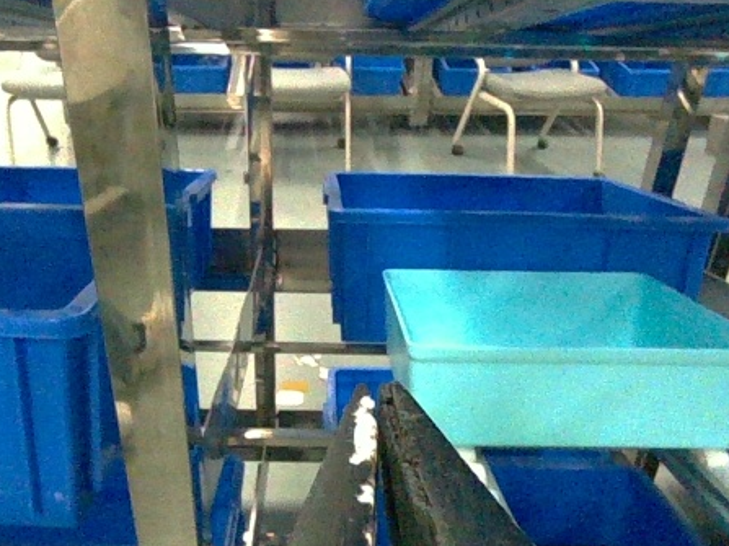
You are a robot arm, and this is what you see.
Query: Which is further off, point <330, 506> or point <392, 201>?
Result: point <392, 201>
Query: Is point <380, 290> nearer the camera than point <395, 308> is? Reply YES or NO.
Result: NO.
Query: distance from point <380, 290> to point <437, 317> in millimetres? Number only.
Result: 77
